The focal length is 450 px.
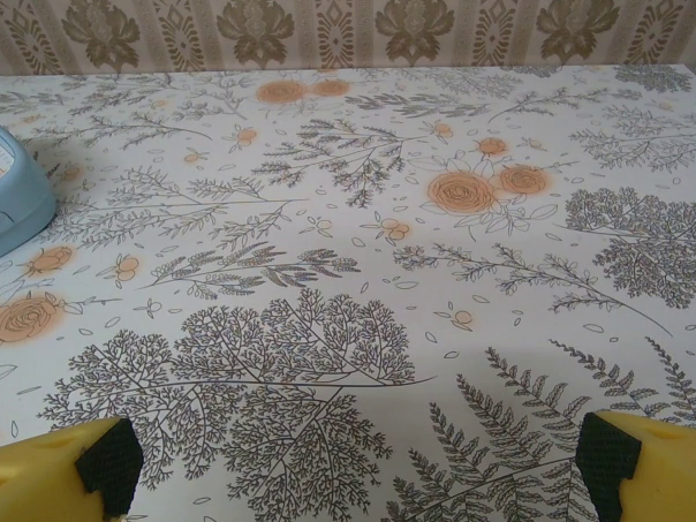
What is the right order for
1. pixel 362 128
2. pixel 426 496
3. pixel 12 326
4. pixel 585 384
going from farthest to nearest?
1. pixel 362 128
2. pixel 12 326
3. pixel 585 384
4. pixel 426 496

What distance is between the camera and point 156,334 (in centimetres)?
21.0

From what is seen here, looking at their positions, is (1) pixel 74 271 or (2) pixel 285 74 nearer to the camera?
(1) pixel 74 271

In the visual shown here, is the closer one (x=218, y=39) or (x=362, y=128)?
(x=362, y=128)

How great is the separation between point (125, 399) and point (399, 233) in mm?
155

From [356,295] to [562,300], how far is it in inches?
3.92

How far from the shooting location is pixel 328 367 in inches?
7.67

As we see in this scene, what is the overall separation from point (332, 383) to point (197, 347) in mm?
65

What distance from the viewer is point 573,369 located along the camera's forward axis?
0.621 ft

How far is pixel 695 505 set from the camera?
0.063m

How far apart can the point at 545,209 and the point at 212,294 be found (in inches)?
7.54

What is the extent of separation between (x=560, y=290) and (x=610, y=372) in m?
0.046

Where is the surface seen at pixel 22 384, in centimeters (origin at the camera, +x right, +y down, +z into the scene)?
(-14.1, 5.4, 19.5)

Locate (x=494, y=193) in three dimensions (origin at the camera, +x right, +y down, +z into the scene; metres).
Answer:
(0.089, -0.041, 0.271)

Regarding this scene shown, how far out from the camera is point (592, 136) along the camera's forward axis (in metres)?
0.309

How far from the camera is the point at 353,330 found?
0.208 m

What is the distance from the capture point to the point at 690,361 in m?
0.189

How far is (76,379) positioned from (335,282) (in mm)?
124

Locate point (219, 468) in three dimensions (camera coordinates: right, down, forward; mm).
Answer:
(-48, 78, 168)

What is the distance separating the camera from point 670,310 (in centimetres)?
20.8

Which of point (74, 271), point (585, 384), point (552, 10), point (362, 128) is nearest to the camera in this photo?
point (585, 384)

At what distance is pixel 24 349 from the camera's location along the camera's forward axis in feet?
0.678

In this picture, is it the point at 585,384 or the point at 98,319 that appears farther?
the point at 98,319
